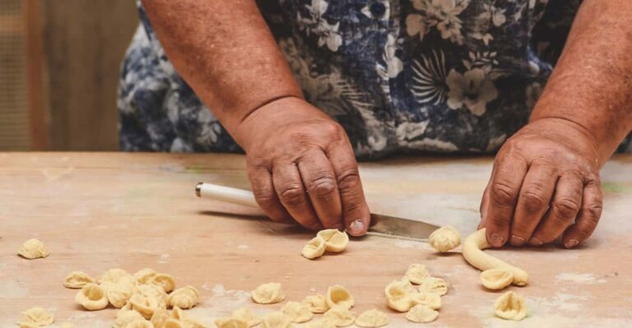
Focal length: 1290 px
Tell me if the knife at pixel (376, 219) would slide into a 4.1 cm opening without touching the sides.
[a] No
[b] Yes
[b] Yes
